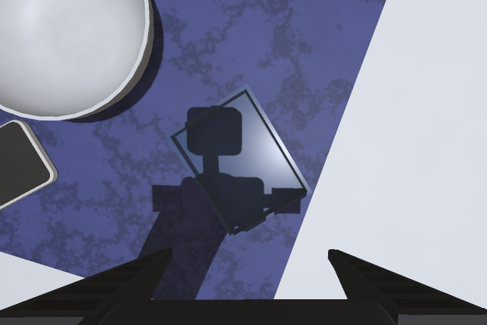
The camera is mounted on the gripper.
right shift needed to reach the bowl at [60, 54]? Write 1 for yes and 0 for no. 0
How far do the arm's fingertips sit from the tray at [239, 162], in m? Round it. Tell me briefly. It's 0.13 m.
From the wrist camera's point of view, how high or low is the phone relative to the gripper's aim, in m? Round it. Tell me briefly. Just 0.03 m up.
